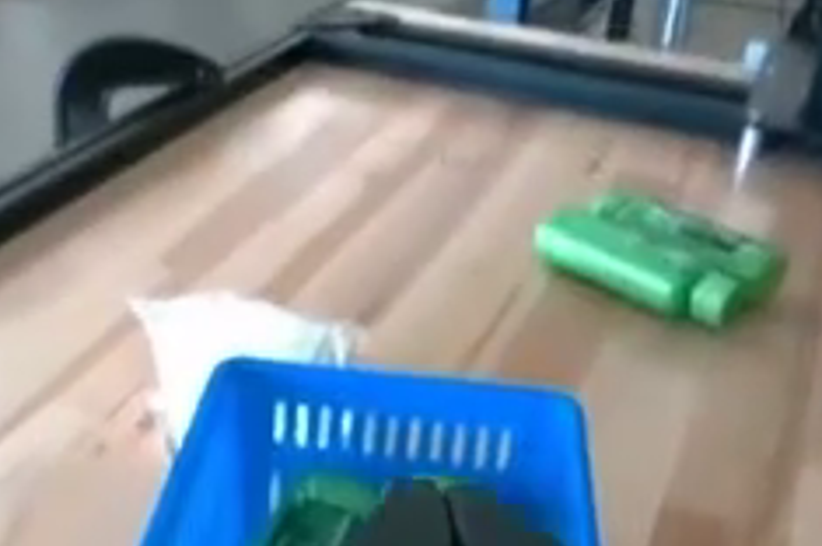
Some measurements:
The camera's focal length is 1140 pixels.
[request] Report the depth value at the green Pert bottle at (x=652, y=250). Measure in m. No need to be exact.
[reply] 0.52 m
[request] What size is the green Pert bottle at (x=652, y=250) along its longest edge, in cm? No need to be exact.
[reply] 11 cm
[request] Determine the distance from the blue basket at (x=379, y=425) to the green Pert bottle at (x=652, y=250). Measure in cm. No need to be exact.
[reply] 23 cm
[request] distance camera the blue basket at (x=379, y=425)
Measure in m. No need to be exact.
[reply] 0.35 m
